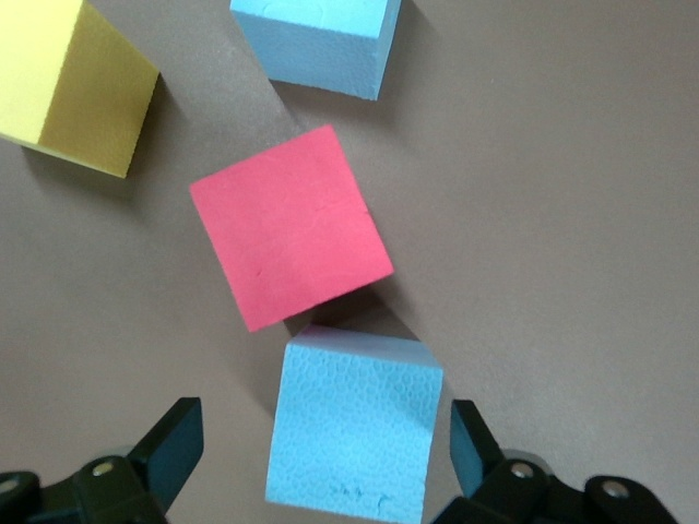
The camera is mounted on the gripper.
Which way does the yellow block at [76, 84] slide in the picture if it's pulled toward the blue block at [357, 392], right or left?
Answer: Right.
If a plate must go to the left of both the red block at [289, 226] and the yellow block at [76, 84] in the image, which one must it go beside, the yellow block at [76, 84] or the red block at [289, 226]?
Answer: The yellow block.
Were the photo printed and hung upside down on a wall, which of the red block at [289, 226] or the blue block at [357, 392] would be seen nearer the ceiling?
Answer: The blue block.
